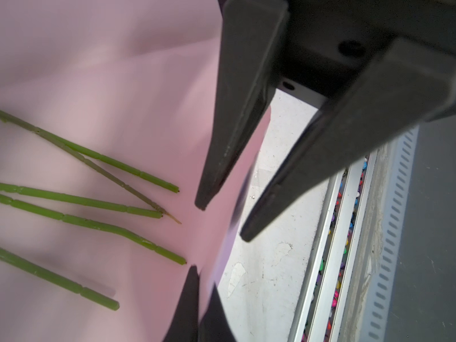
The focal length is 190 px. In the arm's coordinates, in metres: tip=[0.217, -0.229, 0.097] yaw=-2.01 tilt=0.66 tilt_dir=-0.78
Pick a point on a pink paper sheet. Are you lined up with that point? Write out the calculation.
Pink paper sheet: pixel (102, 70)
Spot straight below the gripper: (176, 244)
Offset right in the image ≈ -0.068 m
Offset up in the image ≈ 0.143 m
Image right, in the arm's axes = (cos(yaw), sin(yaw)) = (cos(-2.01), sin(-2.01)) = (-0.425, -0.905)
Image up, in the arm's axes = (-sin(yaw), cos(yaw)) = (0.905, -0.425)
Move = offset right × image right + offset up × image up = -0.068 × (-0.425, -0.905) + 0.143 × (0.905, -0.425) = (0.158, 0.001) m
Target = tip + move = (0.217, -0.229) + (0.158, 0.001) = (0.375, -0.228) m
Length of the move = √(0.158² + 0.001²) = 0.158 m
Lined up (within 0.02 m)? 0.158 ≥ 0.02, so no
